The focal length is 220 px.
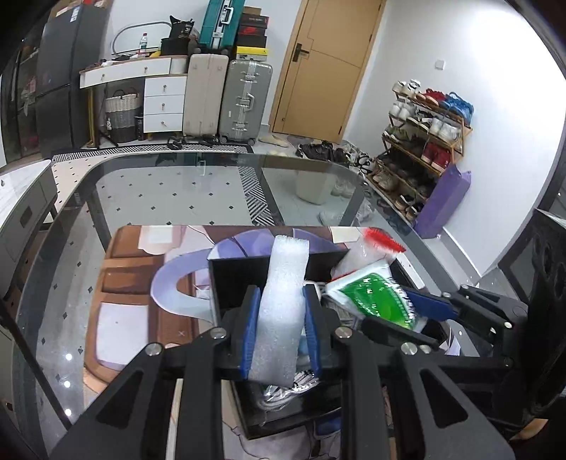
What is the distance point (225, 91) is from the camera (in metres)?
1.371

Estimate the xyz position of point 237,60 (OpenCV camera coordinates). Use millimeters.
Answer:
(-338, -1337, 1237)

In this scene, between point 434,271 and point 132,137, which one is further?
point 132,137

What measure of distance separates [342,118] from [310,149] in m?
1.605

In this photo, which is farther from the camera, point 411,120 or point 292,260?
point 411,120

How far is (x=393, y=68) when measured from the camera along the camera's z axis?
150.9cm

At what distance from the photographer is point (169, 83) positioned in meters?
1.186

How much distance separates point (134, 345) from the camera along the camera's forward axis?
14.0 cm

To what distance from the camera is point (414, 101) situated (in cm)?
119.0

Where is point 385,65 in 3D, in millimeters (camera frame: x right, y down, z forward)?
(1110, -1820, 1596)

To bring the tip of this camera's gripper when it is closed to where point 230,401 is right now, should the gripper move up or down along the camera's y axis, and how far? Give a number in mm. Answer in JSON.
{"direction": "down", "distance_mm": 88}

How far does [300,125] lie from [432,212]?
1.697 metres

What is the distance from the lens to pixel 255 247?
0.269 m

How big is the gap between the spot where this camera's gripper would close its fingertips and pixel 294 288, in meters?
0.016

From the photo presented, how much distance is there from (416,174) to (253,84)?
4.693 feet

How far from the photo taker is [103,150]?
1.263 m

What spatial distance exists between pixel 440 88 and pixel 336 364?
81.49 inches

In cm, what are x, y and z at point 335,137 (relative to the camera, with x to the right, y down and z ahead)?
(65.8, -120.9, 243.8)

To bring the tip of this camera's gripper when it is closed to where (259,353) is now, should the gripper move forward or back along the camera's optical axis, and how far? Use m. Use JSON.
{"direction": "back", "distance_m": 0.031}

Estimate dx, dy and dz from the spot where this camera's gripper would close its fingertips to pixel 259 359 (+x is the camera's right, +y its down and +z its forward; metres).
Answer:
(-0.011, 0.029, -0.032)

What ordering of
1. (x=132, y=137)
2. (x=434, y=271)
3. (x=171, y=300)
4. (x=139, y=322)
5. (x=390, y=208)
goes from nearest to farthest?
(x=139, y=322)
(x=171, y=300)
(x=434, y=271)
(x=390, y=208)
(x=132, y=137)

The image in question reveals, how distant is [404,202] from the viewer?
1461 mm

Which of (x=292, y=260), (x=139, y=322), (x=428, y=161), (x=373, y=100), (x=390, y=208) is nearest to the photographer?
(x=292, y=260)

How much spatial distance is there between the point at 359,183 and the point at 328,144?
63.27 inches

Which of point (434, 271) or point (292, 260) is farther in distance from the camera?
point (434, 271)

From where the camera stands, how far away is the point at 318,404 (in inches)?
5.50

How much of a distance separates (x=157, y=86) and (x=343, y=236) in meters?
1.756
